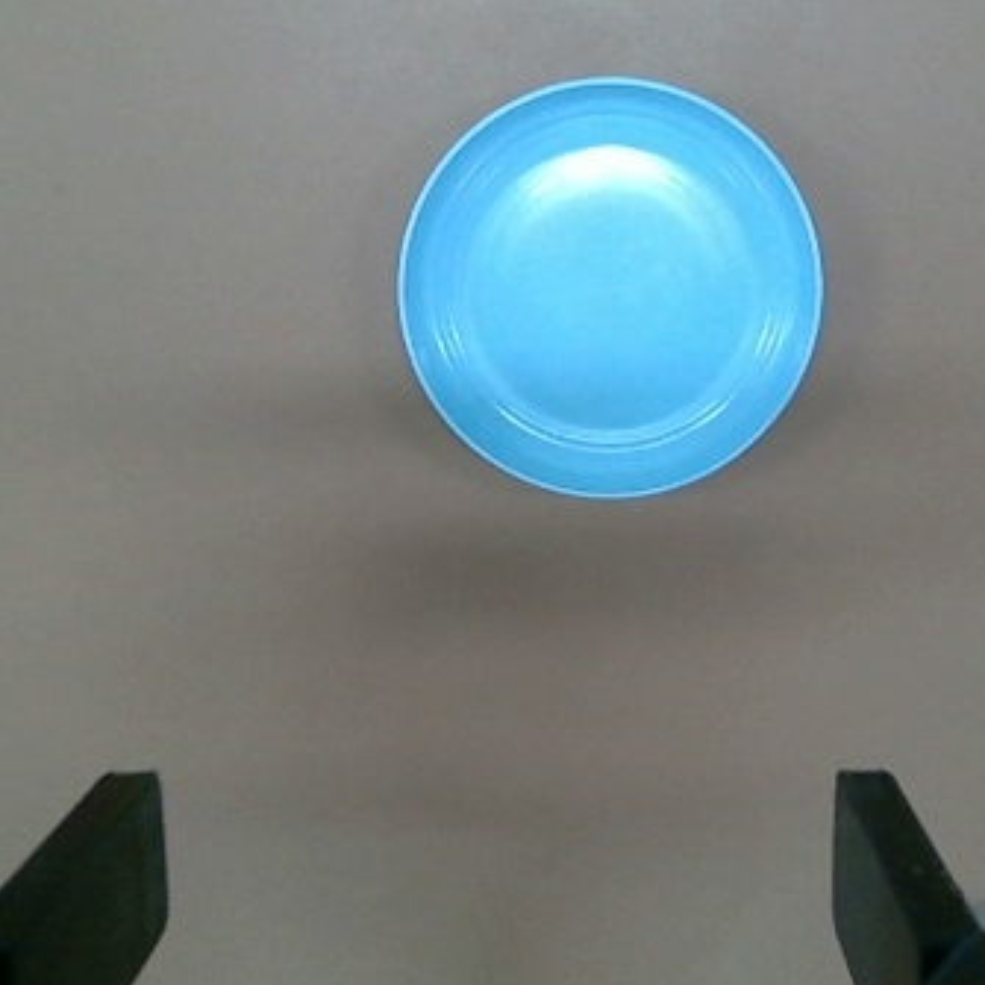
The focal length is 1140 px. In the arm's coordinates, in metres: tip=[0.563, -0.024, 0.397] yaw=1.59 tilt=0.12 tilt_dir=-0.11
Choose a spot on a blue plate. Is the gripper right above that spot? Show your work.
Blue plate: pixel (613, 286)
Where the gripper would land: (564, 325)
Gap right in the image ≈ 0.023 m
Gap up in the image ≈ 0.019 m
Image right, in the arm's axes = (cos(yaw), sin(yaw)) = (cos(1.59), sin(1.59)) = (-0.019, 1.000)
Image up, in the arm's axes = (-sin(yaw), cos(yaw)) = (-1.000, -0.019)
Move = gap right × image right + gap up × image up = 0.023 × (-0.019, 1.000) + 0.019 × (-1.000, -0.019) = (-0.019, 0.023) m
Target = tip + move = (0.563, -0.024) + (-0.019, 0.023) = (0.544, -0.001) m
Length of the move = √((-0.019)² + 0.023²) = 0.030 m
Lined up (within 0.02 m)? 0.030 ≥ 0.02, so no
